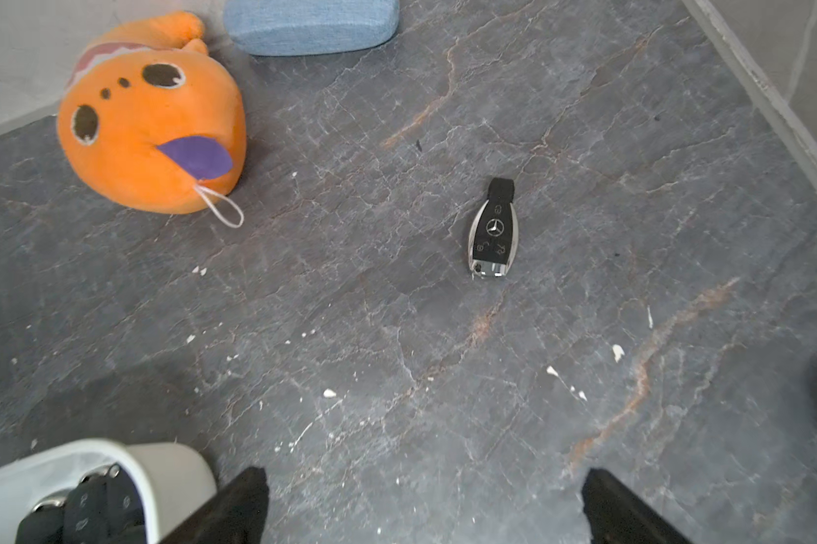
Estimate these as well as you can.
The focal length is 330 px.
How far must I push the gripper forward so the fingertips line up with the silver-and-black fob? Report lengths in m. Leave out the unit.
0.17

Compute the up-down displacement of the orange plush toy from the gripper's pointing axis in the gripper's frame. Report lengths in m. Leave out the unit. Use signs: + is down.
-0.09

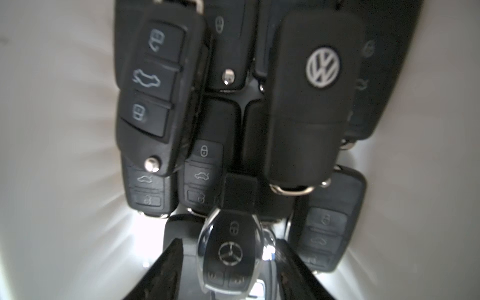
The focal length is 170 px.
Compute the up-down displacement of the car key at (x=162, y=80) from the gripper's pointing axis in the gripper's frame. Report lengths in m. Leave out the unit. Positive means down.
-0.08

